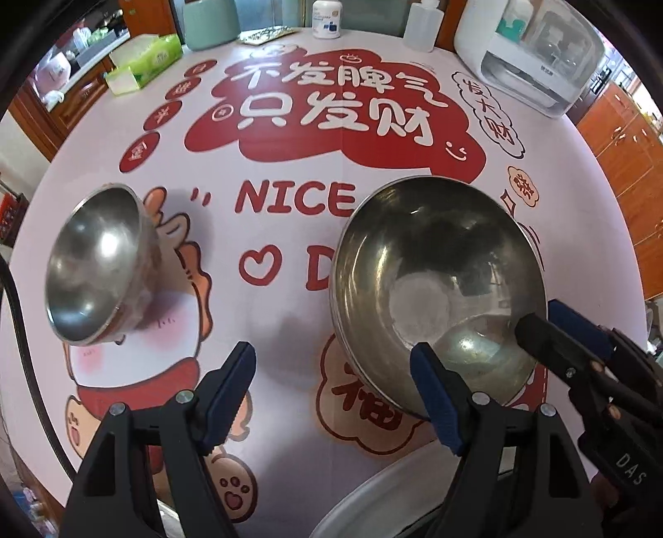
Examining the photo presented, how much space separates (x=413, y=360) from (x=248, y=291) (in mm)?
112

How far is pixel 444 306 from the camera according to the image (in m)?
0.144

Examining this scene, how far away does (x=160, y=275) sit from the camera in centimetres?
16.2

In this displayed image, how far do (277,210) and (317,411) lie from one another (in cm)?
14.3

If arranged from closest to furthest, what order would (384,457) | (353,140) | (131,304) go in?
(131,304), (384,457), (353,140)

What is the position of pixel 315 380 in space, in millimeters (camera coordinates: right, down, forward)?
(-9, 62, 150)

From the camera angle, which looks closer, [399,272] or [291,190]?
[399,272]

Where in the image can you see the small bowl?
[97, 265]

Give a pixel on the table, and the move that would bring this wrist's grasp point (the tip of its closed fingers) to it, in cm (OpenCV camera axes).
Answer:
(289, 257), offset (-2.7, -5.1, 4.2)

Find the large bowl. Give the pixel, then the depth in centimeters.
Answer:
[435,289], 14.6 centimeters

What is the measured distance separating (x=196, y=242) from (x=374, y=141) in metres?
0.179

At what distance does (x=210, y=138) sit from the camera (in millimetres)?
205

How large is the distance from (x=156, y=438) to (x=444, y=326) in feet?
0.503

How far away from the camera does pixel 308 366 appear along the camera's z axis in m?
0.152

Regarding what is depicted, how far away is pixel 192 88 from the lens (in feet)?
0.782

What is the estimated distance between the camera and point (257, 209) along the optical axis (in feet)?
0.597

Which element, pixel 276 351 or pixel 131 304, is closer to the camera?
pixel 131 304

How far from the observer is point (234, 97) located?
228 millimetres

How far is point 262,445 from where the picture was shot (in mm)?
134

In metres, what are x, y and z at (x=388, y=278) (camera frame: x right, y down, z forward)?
(0.033, -0.001, 0.142)
